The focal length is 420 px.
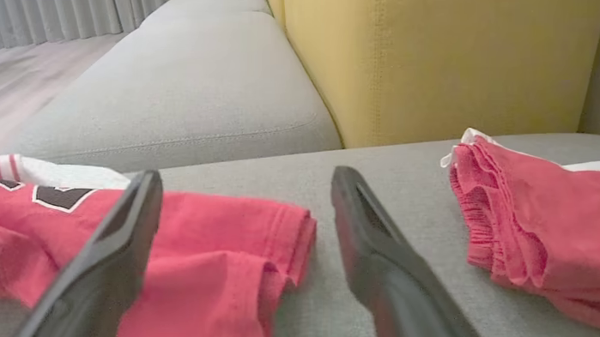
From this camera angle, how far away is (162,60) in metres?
0.91

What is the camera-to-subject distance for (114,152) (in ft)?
1.99

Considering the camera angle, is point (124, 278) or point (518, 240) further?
point (518, 240)

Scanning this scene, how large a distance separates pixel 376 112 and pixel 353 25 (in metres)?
0.12

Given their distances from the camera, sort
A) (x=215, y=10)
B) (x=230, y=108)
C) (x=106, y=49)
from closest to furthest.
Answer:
1. (x=230, y=108)
2. (x=215, y=10)
3. (x=106, y=49)

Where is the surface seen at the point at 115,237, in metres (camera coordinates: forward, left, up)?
(0.082, 0.037, -0.014)

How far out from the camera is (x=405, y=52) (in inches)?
21.44

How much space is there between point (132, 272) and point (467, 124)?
0.57 m

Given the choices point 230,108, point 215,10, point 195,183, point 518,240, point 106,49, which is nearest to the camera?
point 518,240

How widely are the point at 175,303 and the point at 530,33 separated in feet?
1.72

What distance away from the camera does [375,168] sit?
42.1 cm

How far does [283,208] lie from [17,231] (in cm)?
17.1

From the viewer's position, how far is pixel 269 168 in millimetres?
436

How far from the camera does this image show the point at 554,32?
546 mm

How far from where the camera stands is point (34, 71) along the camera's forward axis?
2.56m

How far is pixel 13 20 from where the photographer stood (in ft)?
11.01

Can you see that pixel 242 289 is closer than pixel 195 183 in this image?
Yes

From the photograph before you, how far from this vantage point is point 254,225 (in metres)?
0.26

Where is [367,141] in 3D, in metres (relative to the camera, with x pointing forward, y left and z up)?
(0.625, -0.095, 0.040)

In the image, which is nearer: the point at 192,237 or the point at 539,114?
the point at 192,237

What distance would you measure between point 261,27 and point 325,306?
3.633ft

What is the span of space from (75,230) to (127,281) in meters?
0.20

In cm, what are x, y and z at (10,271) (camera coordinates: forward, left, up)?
(23.4, 17.3, -6.3)
